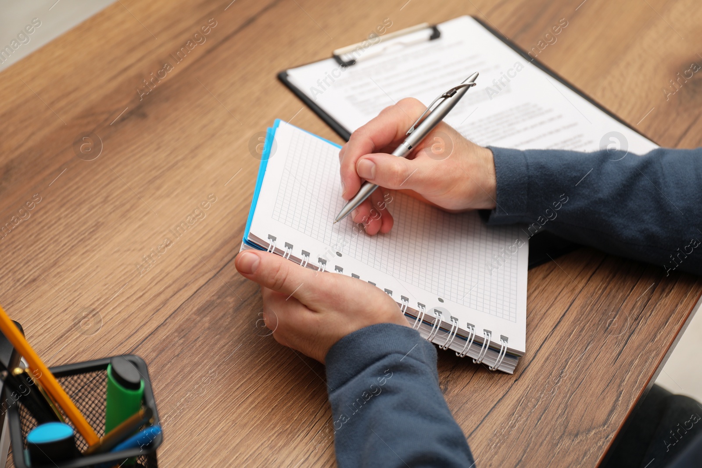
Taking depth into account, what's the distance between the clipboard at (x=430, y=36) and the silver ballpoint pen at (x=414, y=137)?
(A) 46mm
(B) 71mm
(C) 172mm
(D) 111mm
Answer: C
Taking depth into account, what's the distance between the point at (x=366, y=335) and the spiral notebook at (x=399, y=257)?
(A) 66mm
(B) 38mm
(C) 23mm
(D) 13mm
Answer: A
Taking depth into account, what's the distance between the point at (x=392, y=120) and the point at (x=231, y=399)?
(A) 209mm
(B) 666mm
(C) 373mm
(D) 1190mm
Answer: A
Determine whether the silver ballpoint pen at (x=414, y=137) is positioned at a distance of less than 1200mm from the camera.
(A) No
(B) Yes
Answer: B
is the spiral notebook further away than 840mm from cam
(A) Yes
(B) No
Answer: B
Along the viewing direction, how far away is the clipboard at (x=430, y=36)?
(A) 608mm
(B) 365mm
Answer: A
